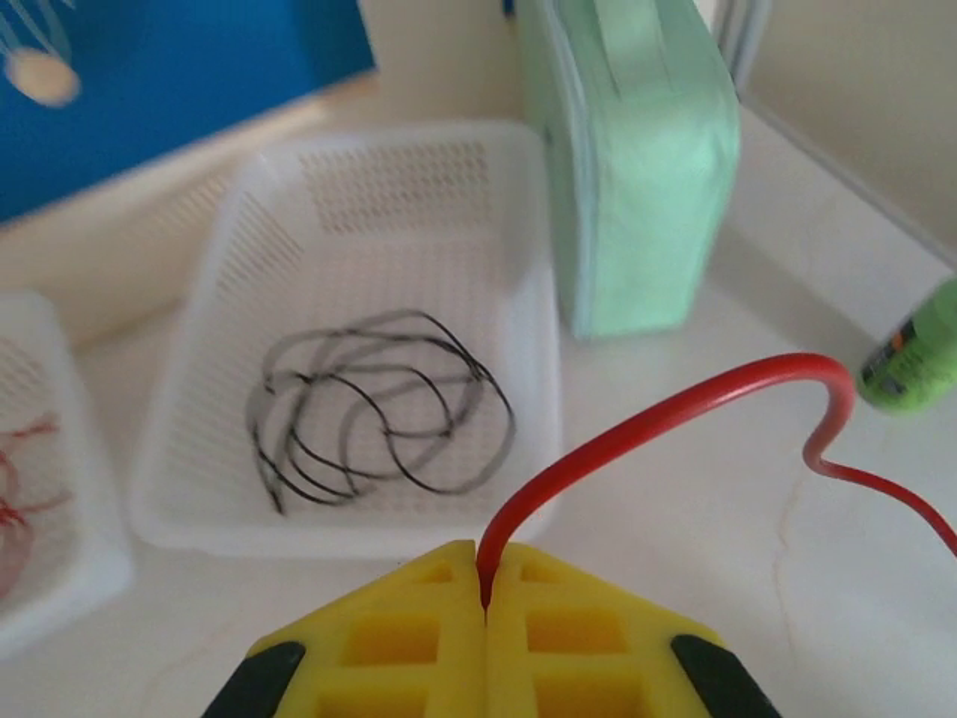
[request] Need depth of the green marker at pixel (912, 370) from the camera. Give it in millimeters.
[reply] 395 millimeters
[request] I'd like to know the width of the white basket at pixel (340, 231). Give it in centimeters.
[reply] 26.4 centimeters
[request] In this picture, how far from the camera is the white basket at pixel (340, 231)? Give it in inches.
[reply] 22.3 inches
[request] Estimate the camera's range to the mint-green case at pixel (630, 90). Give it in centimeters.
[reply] 31.2 centimeters
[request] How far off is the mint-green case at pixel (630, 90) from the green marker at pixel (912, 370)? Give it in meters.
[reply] 0.275 meters
